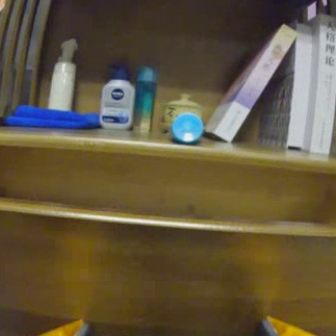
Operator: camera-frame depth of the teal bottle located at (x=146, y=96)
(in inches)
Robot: 24.5 in
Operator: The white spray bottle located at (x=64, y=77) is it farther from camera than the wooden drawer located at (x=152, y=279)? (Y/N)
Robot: Y
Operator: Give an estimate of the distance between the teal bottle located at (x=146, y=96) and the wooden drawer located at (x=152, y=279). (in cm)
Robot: 53.5 cm
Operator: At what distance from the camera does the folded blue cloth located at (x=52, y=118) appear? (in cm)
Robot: 50.9 cm
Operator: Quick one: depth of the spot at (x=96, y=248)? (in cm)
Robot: 13.1 cm
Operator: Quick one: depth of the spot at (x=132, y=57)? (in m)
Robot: 0.638 m
